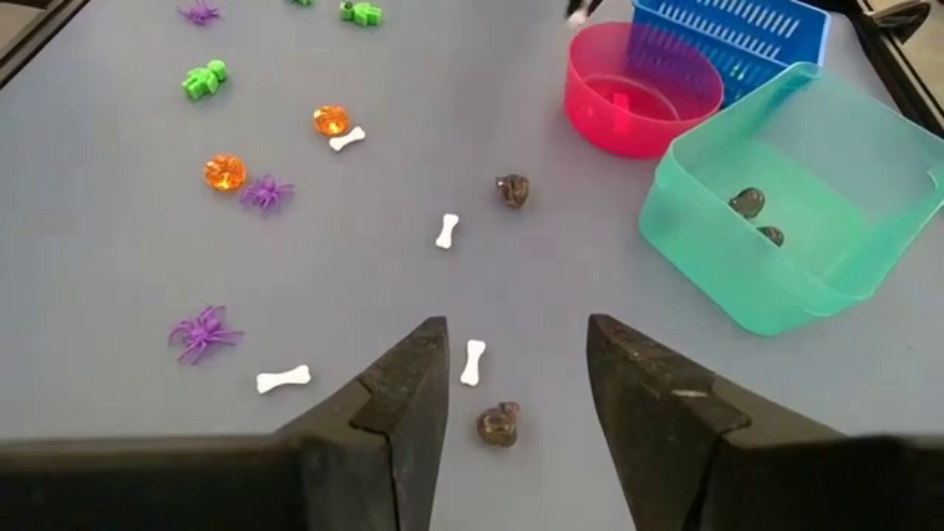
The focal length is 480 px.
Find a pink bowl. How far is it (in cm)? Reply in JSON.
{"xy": [643, 89], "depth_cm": 40.6}
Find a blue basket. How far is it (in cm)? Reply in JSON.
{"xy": [755, 36], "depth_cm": 44.0}
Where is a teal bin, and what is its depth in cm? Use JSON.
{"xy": [807, 142], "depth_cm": 36.9}
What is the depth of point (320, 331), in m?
0.26
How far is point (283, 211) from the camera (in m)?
0.29
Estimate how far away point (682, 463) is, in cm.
6.6
